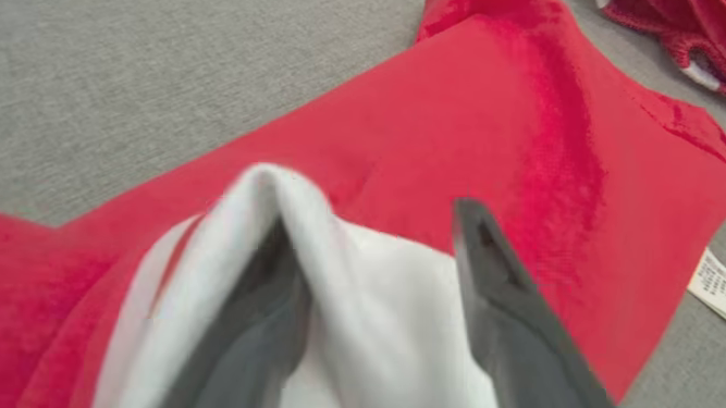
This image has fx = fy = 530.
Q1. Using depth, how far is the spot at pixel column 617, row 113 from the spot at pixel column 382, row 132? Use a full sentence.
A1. As the crow flies, the spot at pixel column 617, row 113 to the spot at pixel column 382, row 132 is 10.1 centimeters.

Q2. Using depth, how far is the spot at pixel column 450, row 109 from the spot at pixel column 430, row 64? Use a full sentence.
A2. As the crow flies, the spot at pixel column 450, row 109 to the spot at pixel column 430, row 64 is 2.4 centimeters.

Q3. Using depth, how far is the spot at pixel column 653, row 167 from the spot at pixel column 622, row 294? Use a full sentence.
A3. As the crow flies, the spot at pixel column 653, row 167 to the spot at pixel column 622, row 294 is 6.8 centimeters.

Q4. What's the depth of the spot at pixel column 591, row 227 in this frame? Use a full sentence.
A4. The spot at pixel column 591, row 227 is at a depth of 17.6 centimeters.

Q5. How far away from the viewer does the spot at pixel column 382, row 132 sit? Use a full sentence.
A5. The distance between the lens and the spot at pixel column 382, row 132 is 18.5 centimeters.

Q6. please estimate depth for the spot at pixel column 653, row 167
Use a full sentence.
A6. The camera sees the spot at pixel column 653, row 167 at a depth of 20.8 centimeters.

